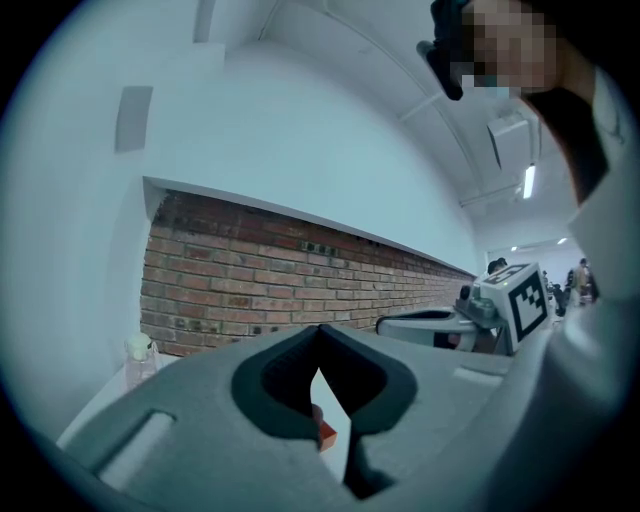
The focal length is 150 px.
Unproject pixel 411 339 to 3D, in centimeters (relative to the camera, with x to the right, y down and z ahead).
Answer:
(9.8, 9.1, 13.4)

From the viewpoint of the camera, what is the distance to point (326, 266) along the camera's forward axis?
31.85 inches

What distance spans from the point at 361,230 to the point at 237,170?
2.071 feet

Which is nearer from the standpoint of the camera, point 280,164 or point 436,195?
point 280,164

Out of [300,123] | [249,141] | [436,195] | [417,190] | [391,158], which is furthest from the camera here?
[436,195]

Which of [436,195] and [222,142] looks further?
[436,195]

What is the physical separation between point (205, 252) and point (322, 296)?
1.920 ft

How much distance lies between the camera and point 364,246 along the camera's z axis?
968mm

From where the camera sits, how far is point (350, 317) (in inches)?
33.39

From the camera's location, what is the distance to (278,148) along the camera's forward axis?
575 mm

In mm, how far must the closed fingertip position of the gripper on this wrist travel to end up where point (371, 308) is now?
950

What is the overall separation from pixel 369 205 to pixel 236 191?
2.243 feet

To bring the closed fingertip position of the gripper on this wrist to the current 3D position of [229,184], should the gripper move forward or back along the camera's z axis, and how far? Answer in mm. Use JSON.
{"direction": "forward", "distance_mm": 359}

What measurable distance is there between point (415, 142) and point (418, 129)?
32.5 centimetres

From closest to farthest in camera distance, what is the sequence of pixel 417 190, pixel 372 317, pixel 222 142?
pixel 222 142 < pixel 372 317 < pixel 417 190

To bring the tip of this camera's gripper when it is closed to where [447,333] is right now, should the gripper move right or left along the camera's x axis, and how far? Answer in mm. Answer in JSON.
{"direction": "right", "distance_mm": 120}

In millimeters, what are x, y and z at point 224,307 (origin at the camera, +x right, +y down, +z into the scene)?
(-394, 219, 544)

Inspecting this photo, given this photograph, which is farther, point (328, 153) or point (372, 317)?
point (372, 317)

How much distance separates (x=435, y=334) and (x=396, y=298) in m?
1.123

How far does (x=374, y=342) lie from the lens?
7.6cm

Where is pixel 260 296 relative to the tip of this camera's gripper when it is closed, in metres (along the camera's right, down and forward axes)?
(-0.269, 0.132, 0.515)

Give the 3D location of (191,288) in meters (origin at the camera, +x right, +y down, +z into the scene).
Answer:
(-0.513, 0.136, 0.488)

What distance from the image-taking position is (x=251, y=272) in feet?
2.032

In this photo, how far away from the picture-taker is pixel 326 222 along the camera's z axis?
0.708m

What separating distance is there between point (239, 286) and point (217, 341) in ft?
0.842

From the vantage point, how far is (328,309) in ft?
2.567

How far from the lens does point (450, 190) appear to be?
85.71 inches
